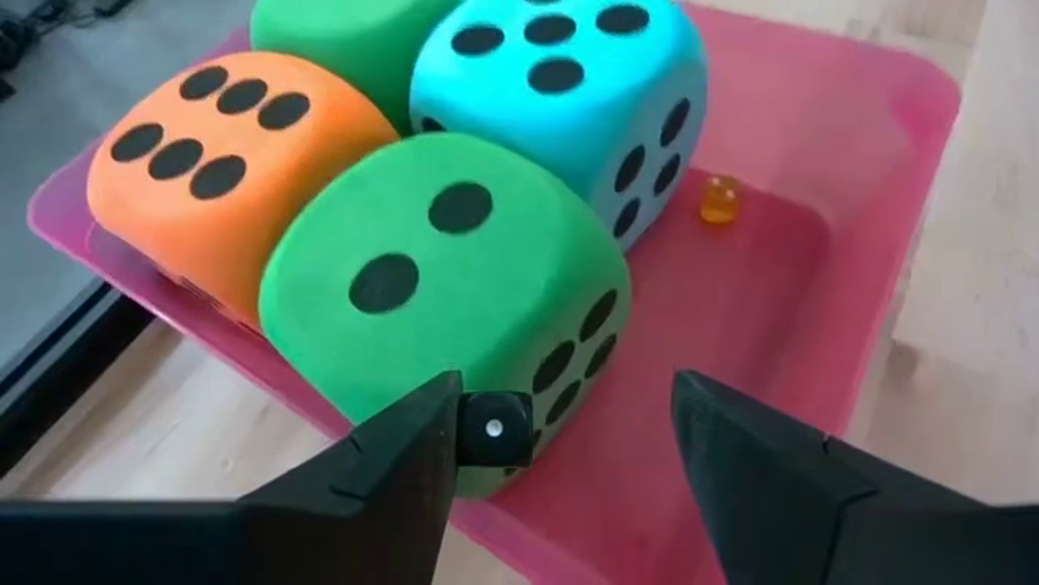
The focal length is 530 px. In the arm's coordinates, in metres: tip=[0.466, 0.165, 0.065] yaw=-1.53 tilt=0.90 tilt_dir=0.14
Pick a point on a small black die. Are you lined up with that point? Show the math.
Small black die: at (492, 426)
Where the gripper would land if lowered vertically: (585, 475)
Gap right in the picture ≈ -0.014 m
Gap up in the picture ≈ -0.010 m (measured in the arm's xy plane; from this camera angle, the point appears above the landing spot)
Picture right, in the arm's axes = (cos(yaw), sin(yaw)) = (cos(-1.53), sin(-1.53)) = (0.041, -0.999)
Picture up, in the arm's axes = (-sin(yaw), cos(yaw)) = (0.999, 0.041)
Move = gap right × picture right + gap up × picture up = -0.014 × (0.041, -0.999) + (-0.010) × (0.999, 0.041) = (-0.011, 0.014) m
Goal = tip + move = (0.466, 0.165) + (-0.011, 0.014) = (0.455, 0.179) m
Distance to move = √((-0.011)² + 0.014²) = 0.018 m
Lined up (within 0.02 m)? 0.018 < 0.02, so yes
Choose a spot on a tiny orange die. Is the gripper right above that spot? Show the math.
Tiny orange die: at (719, 199)
Where the gripper would land if lowered vertically: (585, 475)
Gap right in the picture ≈ 0.061 m
Gap up in the picture ≈ 0.104 m
Picture right, in the arm's axes = (cos(yaw), sin(yaw)) = (cos(-1.53), sin(-1.53)) = (0.041, -0.999)
Picture up, in the arm's axes = (-sin(yaw), cos(yaw)) = (0.999, 0.041)
Move = gap right × picture right + gap up × picture up = 0.061 × (0.041, -0.999) + 0.104 × (0.999, 0.041) = (0.106, -0.057) m
Goal = tip + move = (0.466, 0.165) + (0.106, -0.057) = (0.572, 0.108) m
Distance to move = √(0.106² + (-0.057)²) = 0.120 m
Lined up (within 0.02 m)? 0.120 ≥ 0.02, so no
